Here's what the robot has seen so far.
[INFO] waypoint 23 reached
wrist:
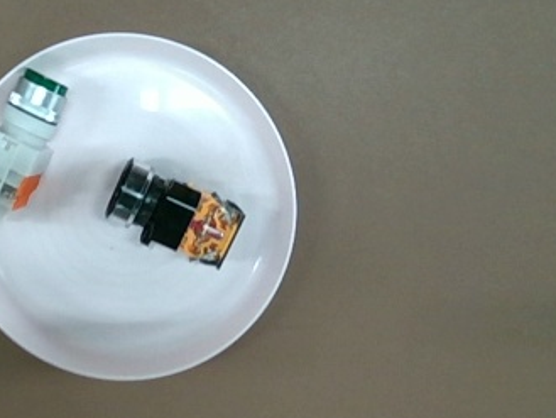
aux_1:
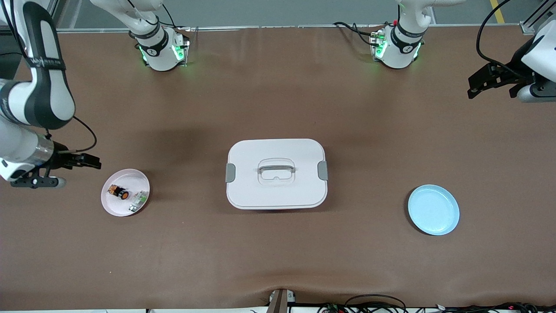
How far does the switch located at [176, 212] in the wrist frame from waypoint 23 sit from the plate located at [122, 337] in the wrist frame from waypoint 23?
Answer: roughly 8.7 cm
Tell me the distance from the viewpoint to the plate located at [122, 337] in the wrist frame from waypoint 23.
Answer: 36.2 cm.
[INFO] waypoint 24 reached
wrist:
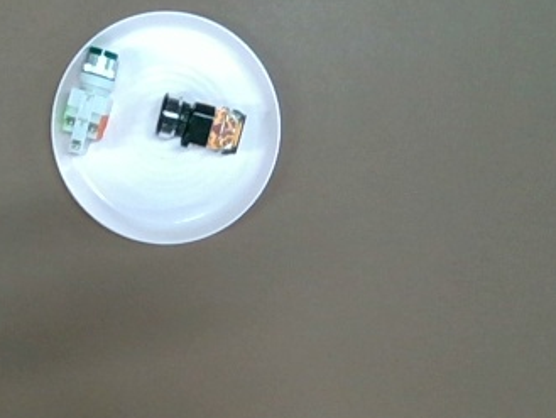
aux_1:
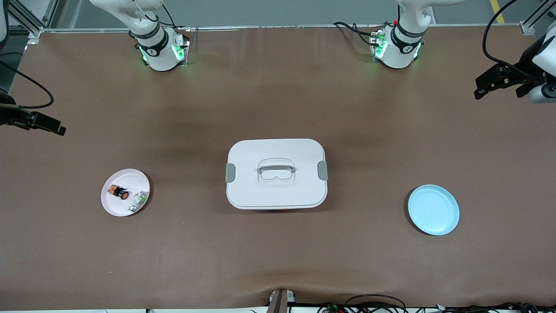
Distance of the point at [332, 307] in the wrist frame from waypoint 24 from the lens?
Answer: Roughly 58.4 cm from the viewpoint.
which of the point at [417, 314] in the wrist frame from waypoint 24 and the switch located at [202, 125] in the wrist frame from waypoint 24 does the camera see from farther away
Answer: That's the point at [417, 314] in the wrist frame from waypoint 24.
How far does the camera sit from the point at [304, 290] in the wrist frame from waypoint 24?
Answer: 57.9 cm, roughly.
